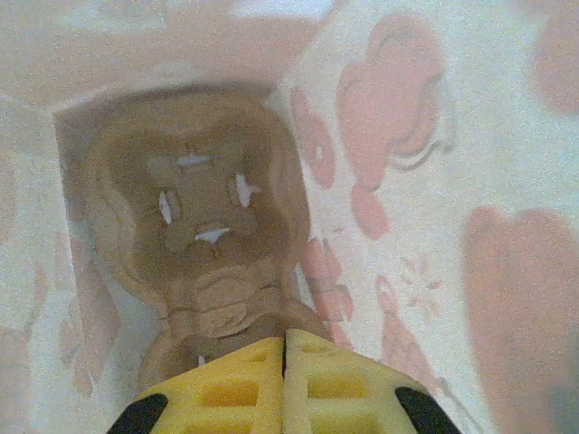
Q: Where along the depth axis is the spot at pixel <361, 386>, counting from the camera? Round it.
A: 0.07 m
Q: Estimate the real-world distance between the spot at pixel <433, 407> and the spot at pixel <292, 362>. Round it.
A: 0.03 m
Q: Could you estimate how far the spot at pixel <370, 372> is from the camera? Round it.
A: 0.07 m
